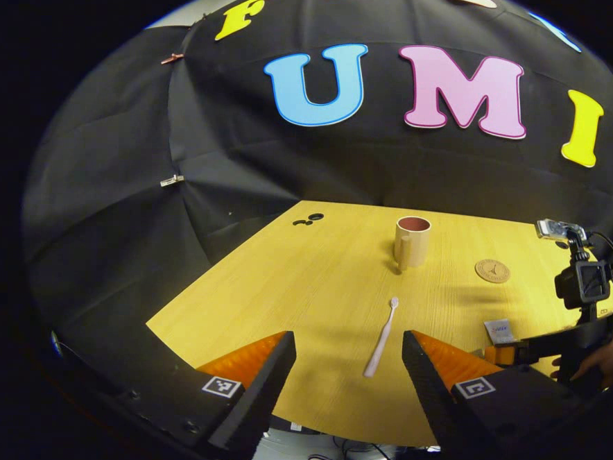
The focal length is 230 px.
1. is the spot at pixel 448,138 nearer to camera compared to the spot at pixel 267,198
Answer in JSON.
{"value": true}
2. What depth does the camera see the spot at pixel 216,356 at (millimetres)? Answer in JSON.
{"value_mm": 308}
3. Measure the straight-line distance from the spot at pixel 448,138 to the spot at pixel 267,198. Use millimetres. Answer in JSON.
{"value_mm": 669}
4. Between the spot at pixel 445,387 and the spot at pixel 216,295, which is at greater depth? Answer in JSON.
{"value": "spot at pixel 216,295"}
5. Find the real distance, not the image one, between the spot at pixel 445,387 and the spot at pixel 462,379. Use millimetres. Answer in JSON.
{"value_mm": 10}
